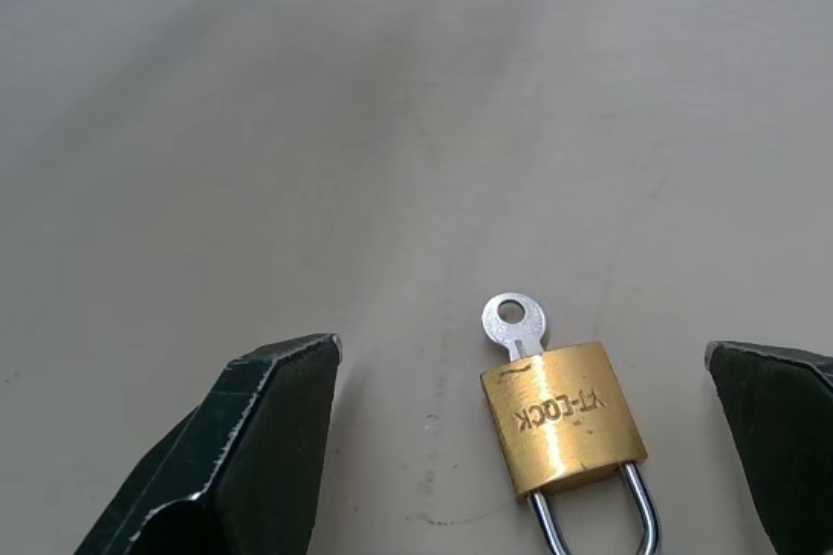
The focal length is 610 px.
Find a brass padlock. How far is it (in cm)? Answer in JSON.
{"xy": [566, 425], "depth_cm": 9.9}
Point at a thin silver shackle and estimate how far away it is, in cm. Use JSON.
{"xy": [521, 334], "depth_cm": 11.4}
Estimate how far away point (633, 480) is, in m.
0.10
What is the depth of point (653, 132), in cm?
14.4
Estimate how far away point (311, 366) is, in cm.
8.7
